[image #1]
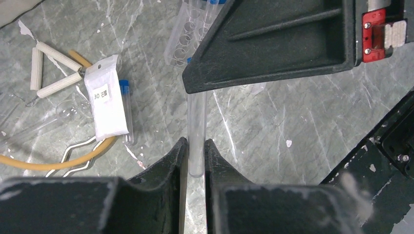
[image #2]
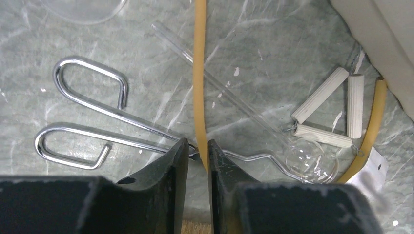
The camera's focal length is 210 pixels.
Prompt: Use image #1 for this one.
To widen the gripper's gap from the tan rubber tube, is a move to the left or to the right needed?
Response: right

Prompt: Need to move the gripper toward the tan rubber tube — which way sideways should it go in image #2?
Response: right

